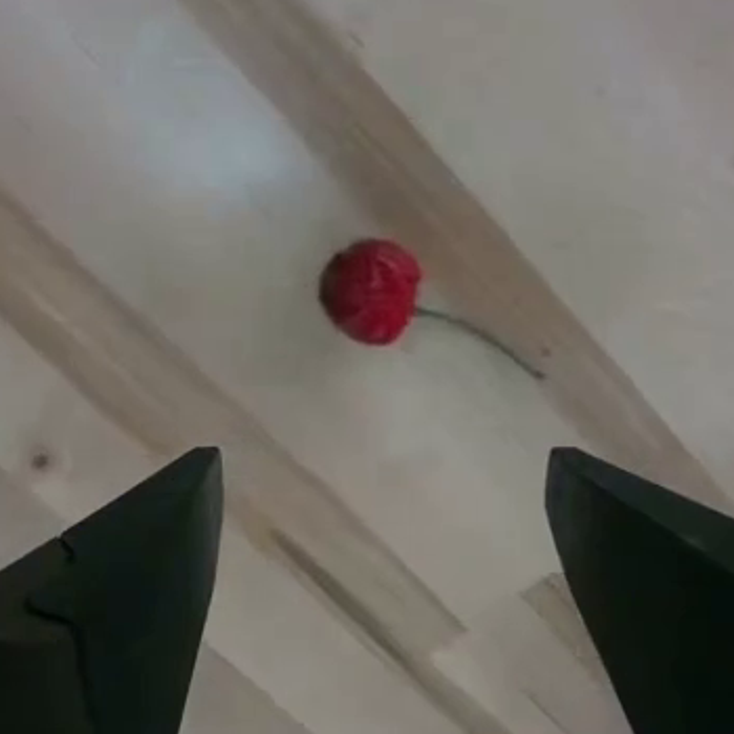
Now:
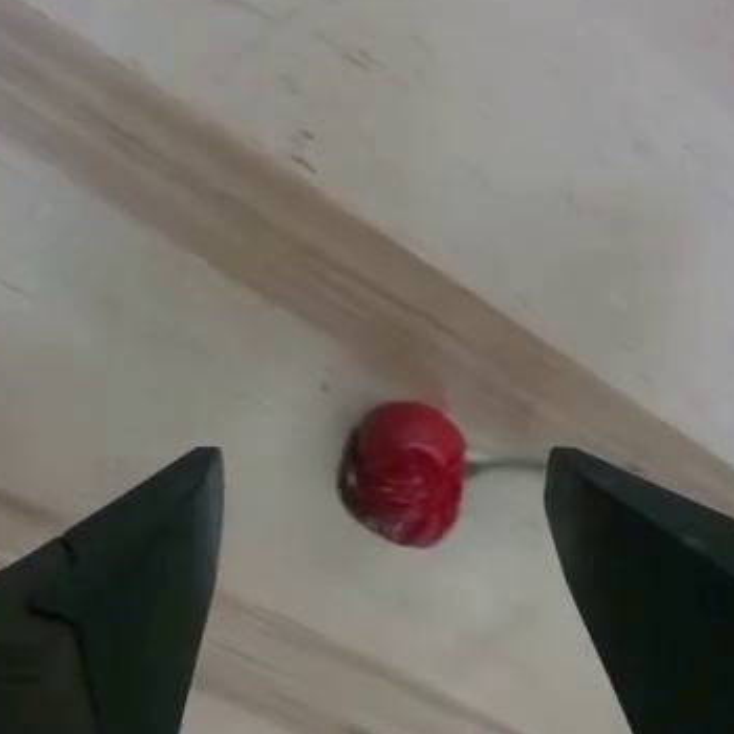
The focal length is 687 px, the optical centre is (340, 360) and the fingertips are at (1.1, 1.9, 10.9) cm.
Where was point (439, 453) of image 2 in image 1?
[399, 270]
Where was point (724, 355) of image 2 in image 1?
[630, 275]
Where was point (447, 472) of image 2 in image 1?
[404, 286]
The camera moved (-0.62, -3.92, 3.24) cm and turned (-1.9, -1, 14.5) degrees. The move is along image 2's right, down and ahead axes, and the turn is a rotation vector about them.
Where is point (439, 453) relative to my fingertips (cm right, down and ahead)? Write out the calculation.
Match in image 1: (399, 270)
Lens distortion: small
With the camera's turn undone = (399, 270) rotated by (1.9, 1, -14.5) degrees = (384, 233)
Shift in y = 233 - 453 = -220 px
Pixels from centre = 233 - 360 = -127 px
Depth = (focal length * move down - pixels from centre * move ahead) / shift = (687 * (-3.92) - (-127) * 3.24) / (-220) = (-2693.04 - (-411.48)) / (-220) = -2281.56 / (-220) = 10.4 cm
Right of the camera = (x - centre x) * depth / focal length = (439 - 340) * 10.4 / 687 = 1.5 cm
Down from the camera = (y - centre y) * depth / focal length = (453 - 360) * 10.4 / 687 = 1.4 cm
Offset = (right, down, depth) - fingertips = (1.5, 1.4, 10.4) - (1.1, 1.9, 10.9) = (0.4, -0.5, -0.5) cm
Between the fingers? yes
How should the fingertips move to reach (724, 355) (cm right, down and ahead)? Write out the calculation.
Match in image 1: (630, 275)
Lens distortion: small
With the camera's turn undone = (630, 275) rotated by (1.9, 1, -14.5) degrees = (612, 179)
Shift in y = 179 - 355 = -176 px
Pixels from centre = 179 - 360 = -181 px
Depth = (focal length * move down - pixels from centre * move ahead) / shift = (687 * (-3.92) - (-181) * 3.24) / (-176) = (-2693.04 - (-586.44)) / (-176) = -2106.6 / (-176) = 12.0 cm
Right of the camera = (x - centre x) * depth / focal length = (724 - 340) * 12.0 / 687 = 6.7 cm
Down from the camera = (y - centre y) * depth / focal length = (355 - 360) * 12.0 / 687 = -0.1 cm
Offset = (right, down, depth) - fingertips = (6.7, -0.1, 12.0) - (1.1, 1.9, 10.9) = (5.6, -2.0, 1.1) cm
Between the fingers? no
